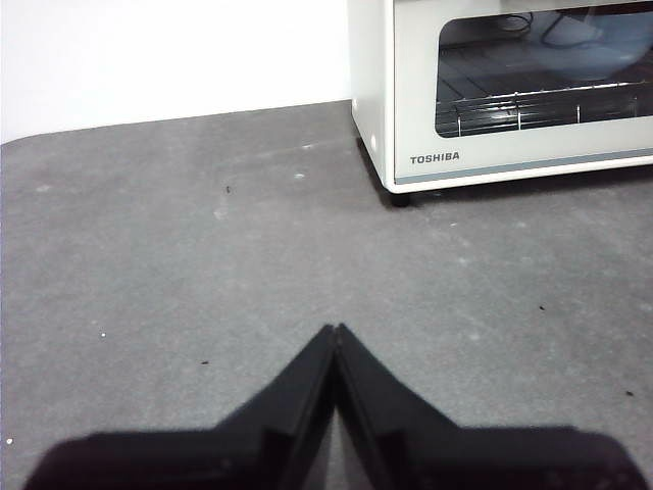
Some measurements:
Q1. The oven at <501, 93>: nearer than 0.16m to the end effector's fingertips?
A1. no

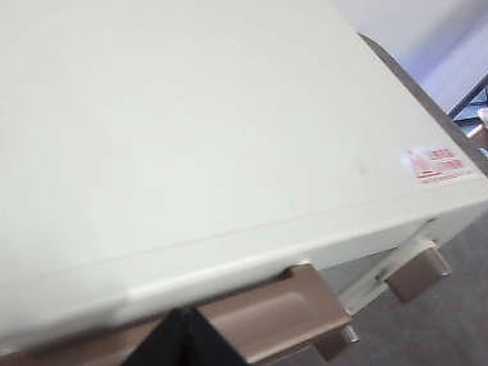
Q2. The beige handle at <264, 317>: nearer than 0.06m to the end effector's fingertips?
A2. no

